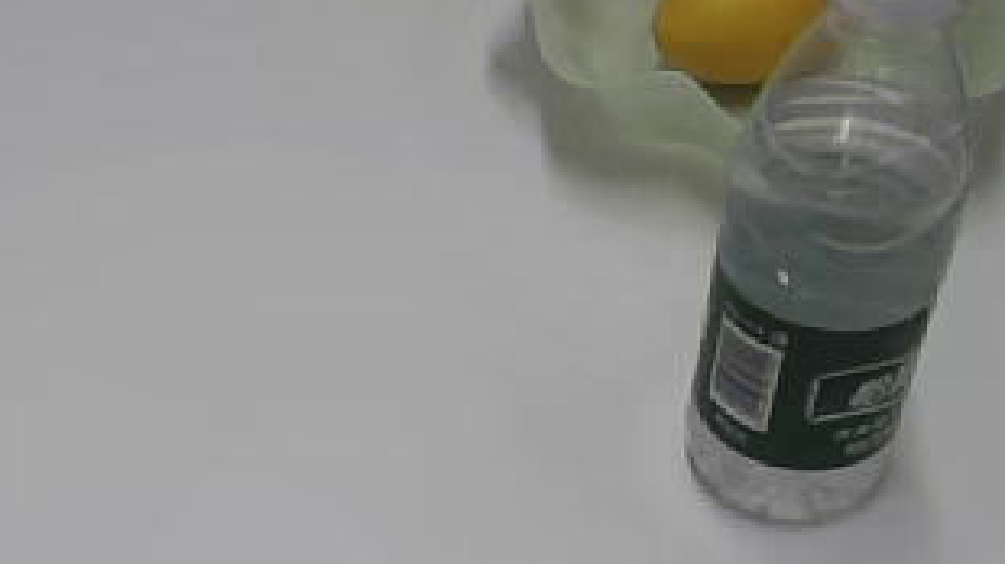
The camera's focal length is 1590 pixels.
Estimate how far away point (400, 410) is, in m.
0.48
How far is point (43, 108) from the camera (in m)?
0.59
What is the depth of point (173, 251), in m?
0.53
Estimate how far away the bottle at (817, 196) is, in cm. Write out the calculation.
Physical span ≈ 5.5 cm
Edges: (730, 177), (954, 228)
Apparent span = √((954 - 730)² + (228 - 177)²) = 230 px
Distance = focal length × physical span / apparent span = 1590 × 5.5 / 230 = 38.0 cm
